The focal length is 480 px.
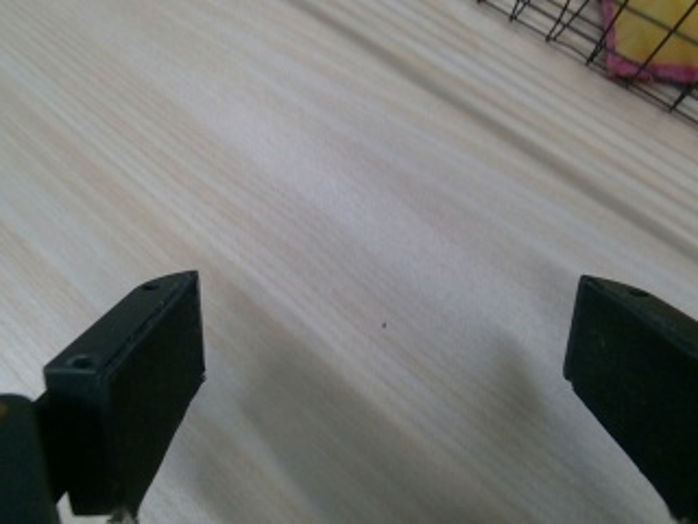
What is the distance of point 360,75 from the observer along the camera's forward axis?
0.15 meters

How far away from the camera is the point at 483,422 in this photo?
113mm

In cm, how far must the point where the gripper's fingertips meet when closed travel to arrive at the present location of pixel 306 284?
2.1

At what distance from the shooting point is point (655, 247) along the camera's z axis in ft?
0.42

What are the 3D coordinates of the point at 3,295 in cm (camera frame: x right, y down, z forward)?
(-9.2, 0.9, 12.3)

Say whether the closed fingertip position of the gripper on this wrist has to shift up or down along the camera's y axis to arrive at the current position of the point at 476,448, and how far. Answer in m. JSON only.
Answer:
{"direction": "down", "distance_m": 0.037}

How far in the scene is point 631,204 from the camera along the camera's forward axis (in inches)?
5.17

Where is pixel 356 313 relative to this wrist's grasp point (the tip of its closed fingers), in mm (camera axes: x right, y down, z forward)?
(-4, 7, 9)

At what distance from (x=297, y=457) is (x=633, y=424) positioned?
6.9cm

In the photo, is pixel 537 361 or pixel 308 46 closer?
pixel 537 361

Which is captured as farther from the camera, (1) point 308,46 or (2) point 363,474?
(1) point 308,46

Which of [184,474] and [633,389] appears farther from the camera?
[184,474]

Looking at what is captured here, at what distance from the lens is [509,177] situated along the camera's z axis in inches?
5.27

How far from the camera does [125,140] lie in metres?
0.14

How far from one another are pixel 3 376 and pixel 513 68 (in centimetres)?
16.6

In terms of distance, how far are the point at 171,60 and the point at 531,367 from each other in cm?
14.0

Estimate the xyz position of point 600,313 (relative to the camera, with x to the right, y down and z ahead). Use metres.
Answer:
(0.044, 0.009, 0.084)

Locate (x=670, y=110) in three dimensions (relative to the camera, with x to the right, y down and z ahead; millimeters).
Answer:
(96, -45, 143)

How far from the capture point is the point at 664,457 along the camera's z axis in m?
0.07

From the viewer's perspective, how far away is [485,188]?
0.435 ft

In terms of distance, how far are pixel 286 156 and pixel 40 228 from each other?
7.2cm

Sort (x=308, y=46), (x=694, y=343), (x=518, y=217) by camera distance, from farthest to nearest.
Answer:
(x=308, y=46), (x=518, y=217), (x=694, y=343)

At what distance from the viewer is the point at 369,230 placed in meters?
0.13

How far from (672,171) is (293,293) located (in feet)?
0.36

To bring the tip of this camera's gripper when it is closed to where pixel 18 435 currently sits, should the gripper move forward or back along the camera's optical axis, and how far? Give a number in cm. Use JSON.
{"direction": "back", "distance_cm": 5.9}

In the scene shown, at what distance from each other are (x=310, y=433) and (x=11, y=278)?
9.0 centimetres

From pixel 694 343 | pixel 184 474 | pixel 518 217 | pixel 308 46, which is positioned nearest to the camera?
pixel 694 343
